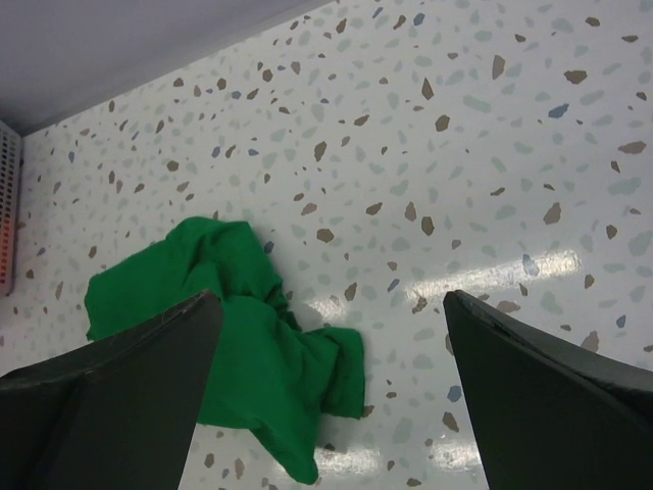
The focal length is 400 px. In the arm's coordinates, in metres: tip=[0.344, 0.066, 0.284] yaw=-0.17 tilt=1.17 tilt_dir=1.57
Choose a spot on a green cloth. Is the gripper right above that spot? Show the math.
Green cloth: at (275, 377)
Spot straight below the gripper: (433, 334)
Error right in the image ≈ -0.132 m
Error up in the image ≈ -0.039 m
Image right, in the arm's axes = (cos(yaw), sin(yaw)) = (cos(-0.17), sin(-0.17)) = (0.986, -0.169)
Image up, in the arm's axes = (-sin(yaw), cos(yaw)) = (0.169, 0.986)
Move = error right × image right + error up × image up = -0.132 × (0.986, -0.169) + (-0.039) × (0.169, 0.986) = (-0.137, -0.016) m
Target = tip + move = (0.344, 0.066) + (-0.137, -0.016) = (0.207, 0.050) m
Length of the move = √((-0.137)² + (-0.016)²) = 0.138 m
Lined up (within 0.02 m)? 0.138 ≥ 0.02, so no
